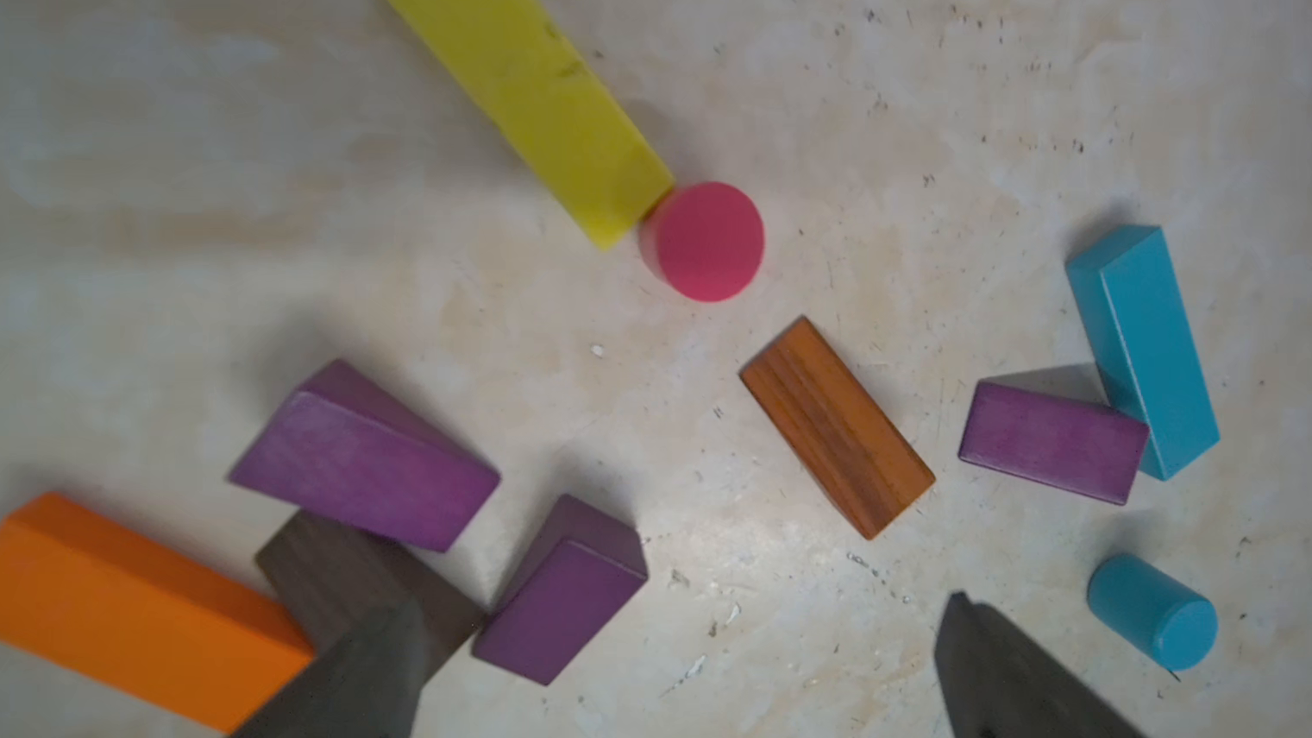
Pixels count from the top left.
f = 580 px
The real width of the pink cylinder is roughly 31 millimeters.
Between the yellow bar near 516,64 and the dark brown wedge near 354,575, the distance is 141 millimeters.
